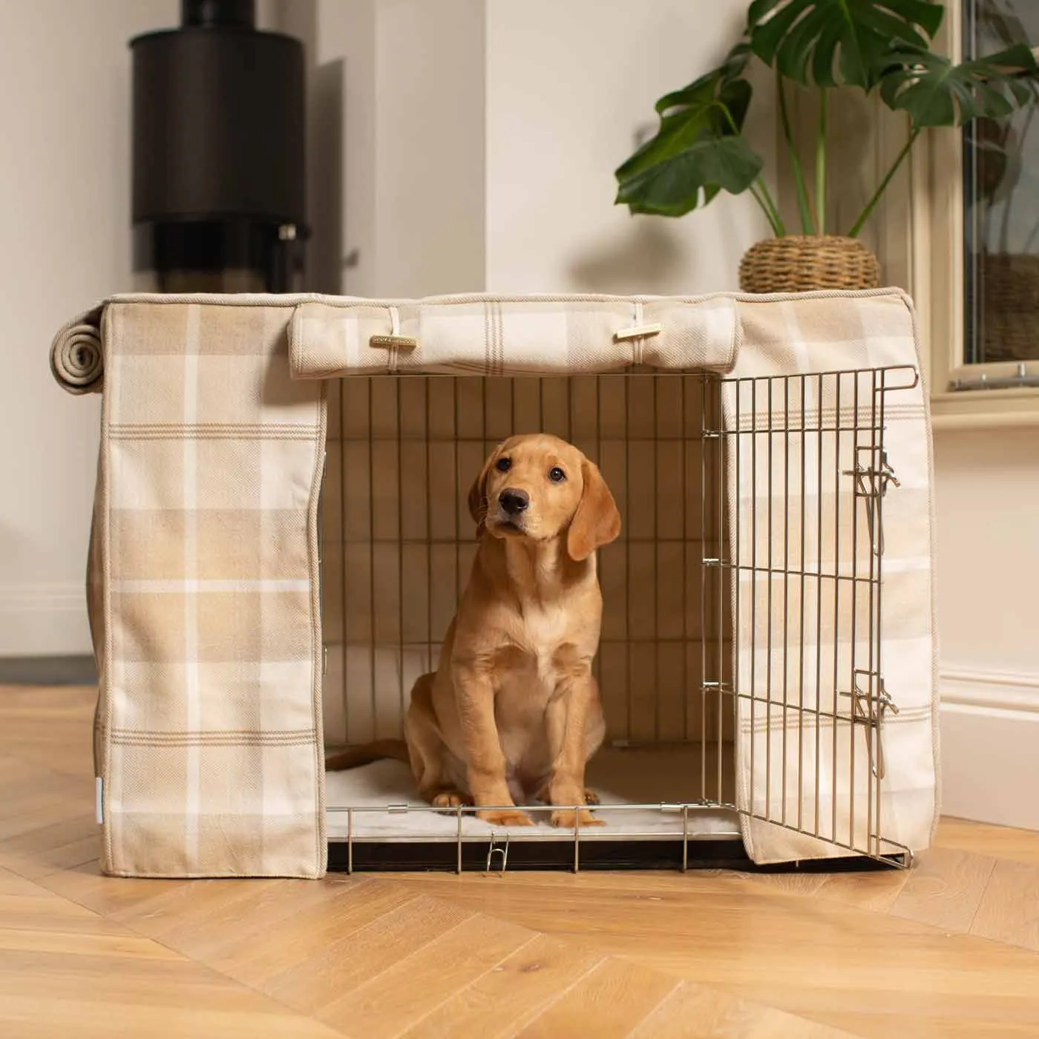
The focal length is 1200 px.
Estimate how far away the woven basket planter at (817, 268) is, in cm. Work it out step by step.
Endpoints: (738, 268), (879, 264)
Actual span ≈ 29.5 cm
Span in the image = √((879 - 738)² + (268 - 264)²) = 141 px
Depth = focal length × actual span / span in the image = 1200 × 29.5 / 141 = 251.1 cm
